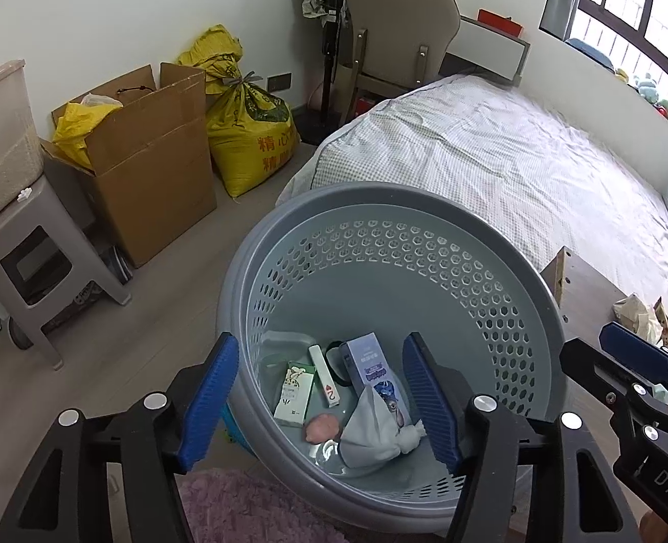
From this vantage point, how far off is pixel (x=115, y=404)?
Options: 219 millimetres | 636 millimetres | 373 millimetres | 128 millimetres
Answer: 636 millimetres
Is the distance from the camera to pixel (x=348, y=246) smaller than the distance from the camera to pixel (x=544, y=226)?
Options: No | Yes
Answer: Yes
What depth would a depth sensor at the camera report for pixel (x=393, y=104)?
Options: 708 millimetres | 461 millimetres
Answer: 708 millimetres
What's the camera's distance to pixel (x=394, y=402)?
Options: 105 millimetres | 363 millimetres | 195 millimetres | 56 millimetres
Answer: 363 millimetres
